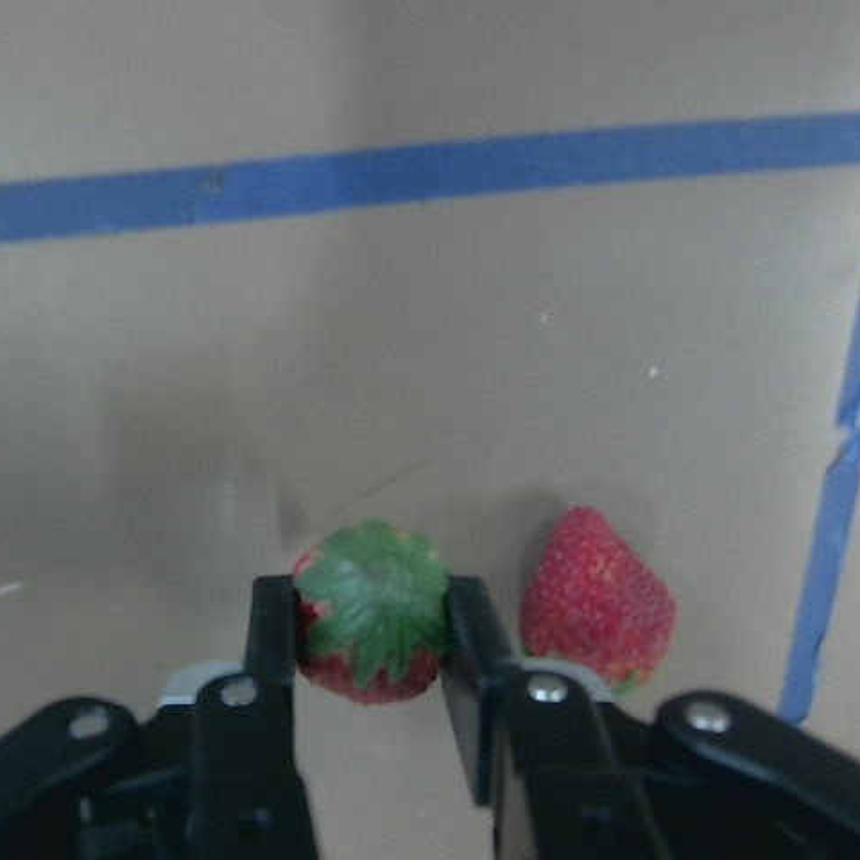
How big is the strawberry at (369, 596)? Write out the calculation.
True span: about 3.5 cm
Opposite edges: (369, 520), (369, 703)
Span in pixels = 703 - 520 = 183 px
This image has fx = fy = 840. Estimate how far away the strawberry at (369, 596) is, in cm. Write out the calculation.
Distance from the camera = focal length * true span / span in pixels = 840 * 3.5 / 183 = 16.1 cm
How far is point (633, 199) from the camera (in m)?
0.160
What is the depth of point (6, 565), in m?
0.169
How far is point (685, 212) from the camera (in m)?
0.163
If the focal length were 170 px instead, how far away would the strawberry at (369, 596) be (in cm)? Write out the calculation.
Distance from the camera = focal length * true span / span in pixels = 170 * 3.5 / 183 = 3.3 cm
